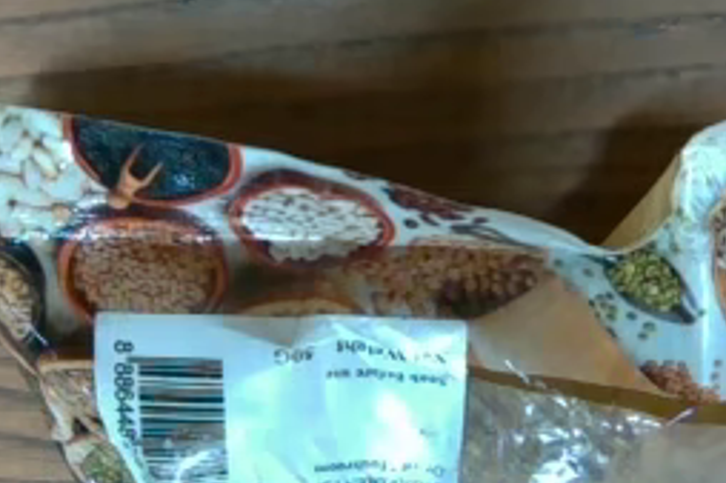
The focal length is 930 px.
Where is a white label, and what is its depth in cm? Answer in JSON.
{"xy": [255, 444], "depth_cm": 12.2}
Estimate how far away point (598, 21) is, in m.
0.134
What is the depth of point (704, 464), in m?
0.120
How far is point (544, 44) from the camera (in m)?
0.136
